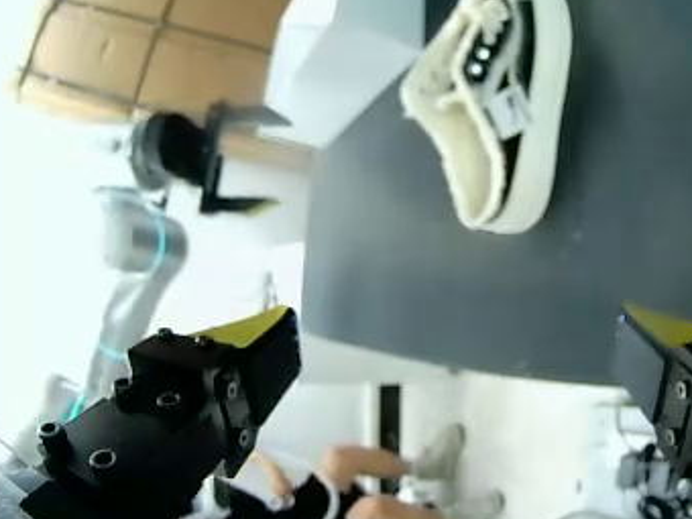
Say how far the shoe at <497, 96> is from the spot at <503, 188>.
7.0 cm
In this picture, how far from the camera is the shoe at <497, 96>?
29.2 cm
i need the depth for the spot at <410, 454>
179.2 cm
